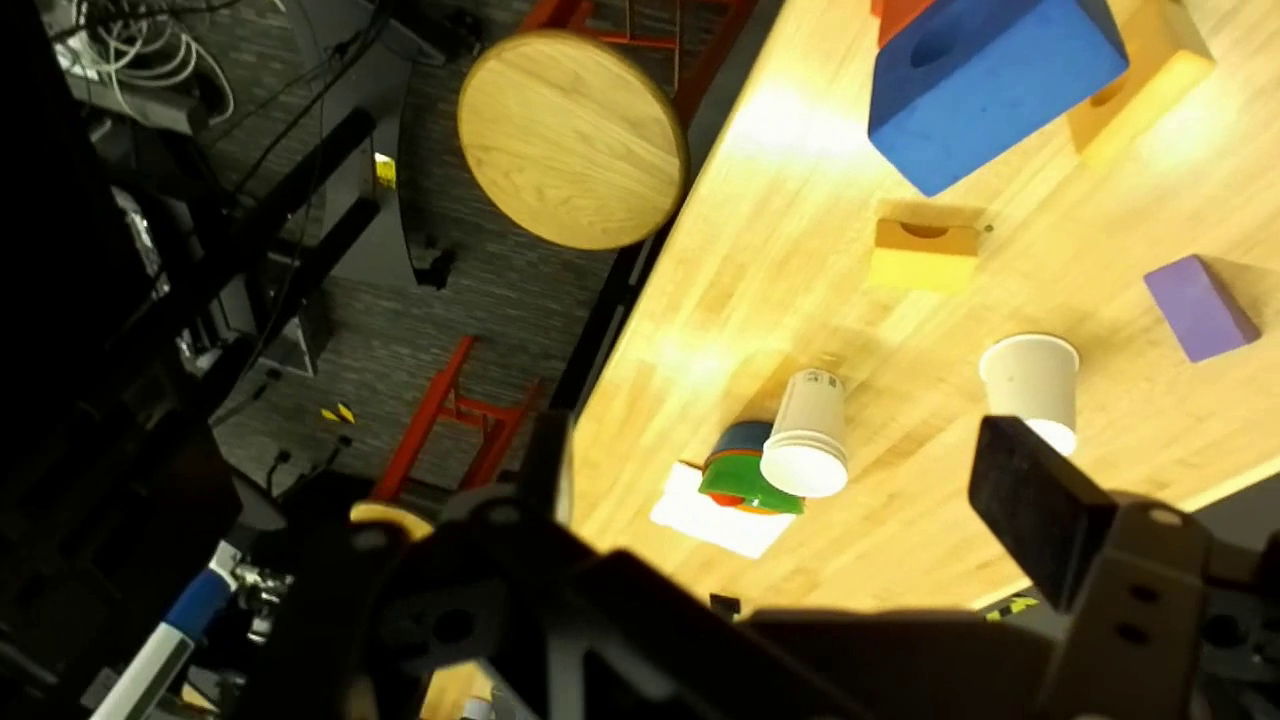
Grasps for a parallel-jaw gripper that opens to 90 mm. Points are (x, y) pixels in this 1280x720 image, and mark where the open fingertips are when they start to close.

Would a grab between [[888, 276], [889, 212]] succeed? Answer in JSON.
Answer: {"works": true}

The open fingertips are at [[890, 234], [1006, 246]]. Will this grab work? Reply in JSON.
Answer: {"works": false, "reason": "finger_hits_object"}

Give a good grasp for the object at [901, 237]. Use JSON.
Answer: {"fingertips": [[868, 232], [981, 249]]}

